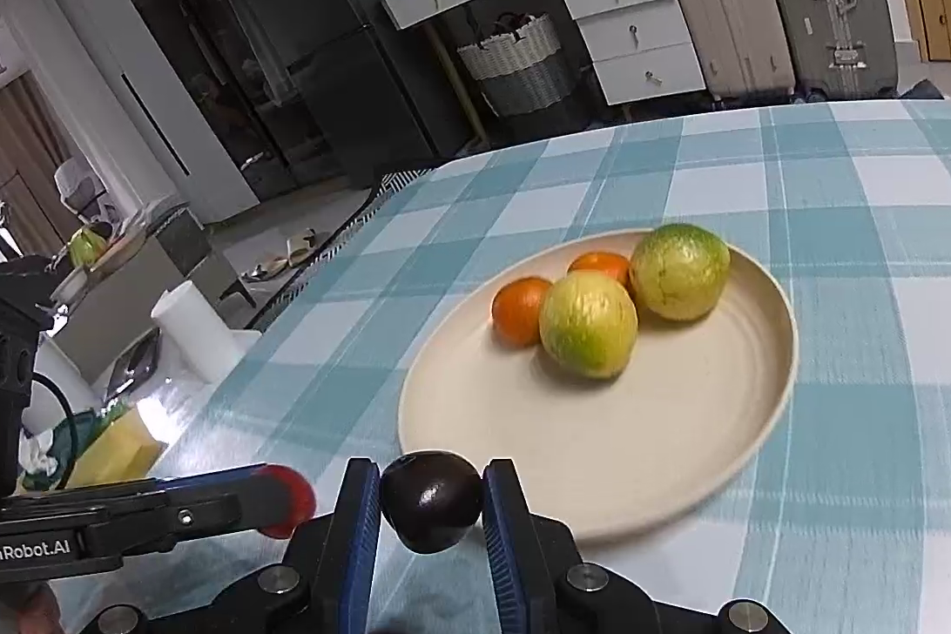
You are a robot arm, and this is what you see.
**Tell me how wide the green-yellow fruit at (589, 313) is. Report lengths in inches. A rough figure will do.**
2

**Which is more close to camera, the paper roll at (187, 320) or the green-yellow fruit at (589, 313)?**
green-yellow fruit

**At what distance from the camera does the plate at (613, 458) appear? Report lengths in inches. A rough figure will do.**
9

